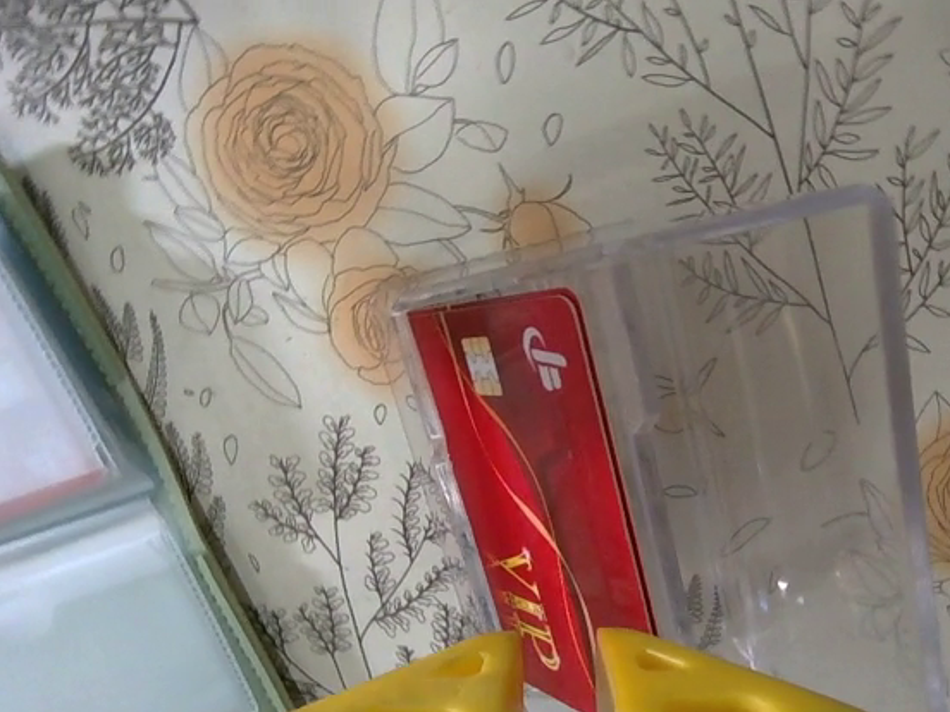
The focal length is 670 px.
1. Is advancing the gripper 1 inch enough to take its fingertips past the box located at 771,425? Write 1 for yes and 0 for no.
0
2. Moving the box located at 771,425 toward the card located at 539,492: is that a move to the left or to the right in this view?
left
